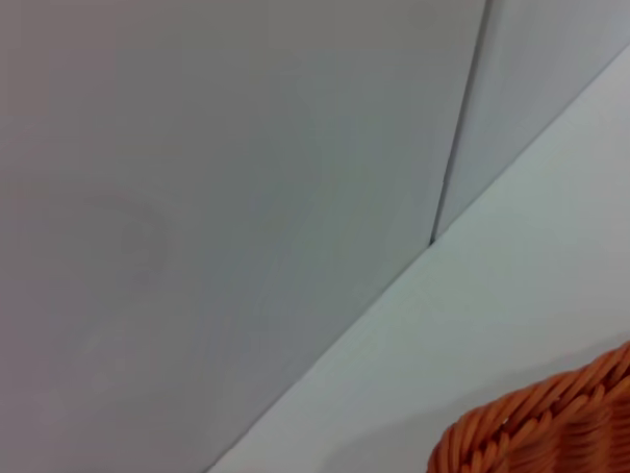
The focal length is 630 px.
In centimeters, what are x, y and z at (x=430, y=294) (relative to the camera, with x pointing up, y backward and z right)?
(-3.2, -34.9, 6.3)

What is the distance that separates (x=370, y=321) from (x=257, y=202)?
164 mm

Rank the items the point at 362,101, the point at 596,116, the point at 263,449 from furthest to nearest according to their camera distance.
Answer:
1. the point at 596,116
2. the point at 263,449
3. the point at 362,101

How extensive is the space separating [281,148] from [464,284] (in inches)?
7.72

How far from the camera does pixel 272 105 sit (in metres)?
0.173

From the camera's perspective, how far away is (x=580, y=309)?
0.337m

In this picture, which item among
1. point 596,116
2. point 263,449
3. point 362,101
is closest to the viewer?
point 362,101

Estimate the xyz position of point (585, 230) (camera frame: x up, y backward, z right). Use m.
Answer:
(0.003, -0.367, 0.155)

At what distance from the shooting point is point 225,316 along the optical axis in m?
0.221

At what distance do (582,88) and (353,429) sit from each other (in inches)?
10.61

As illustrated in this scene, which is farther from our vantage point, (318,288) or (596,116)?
(596,116)

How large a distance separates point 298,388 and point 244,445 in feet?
0.124

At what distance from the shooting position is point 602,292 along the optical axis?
34.2 cm

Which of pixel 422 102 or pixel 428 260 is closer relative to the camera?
pixel 422 102

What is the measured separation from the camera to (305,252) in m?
0.240

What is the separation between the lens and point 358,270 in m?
0.294

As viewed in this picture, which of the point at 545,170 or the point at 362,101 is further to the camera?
the point at 545,170

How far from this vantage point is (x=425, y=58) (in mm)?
226

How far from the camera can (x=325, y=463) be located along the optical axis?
30.4 cm

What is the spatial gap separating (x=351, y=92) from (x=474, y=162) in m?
0.150

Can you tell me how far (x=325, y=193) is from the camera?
224 millimetres

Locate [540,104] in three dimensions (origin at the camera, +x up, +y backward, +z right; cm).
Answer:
(7.6, -36.7, 12.9)

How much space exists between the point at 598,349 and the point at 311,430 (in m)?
0.149
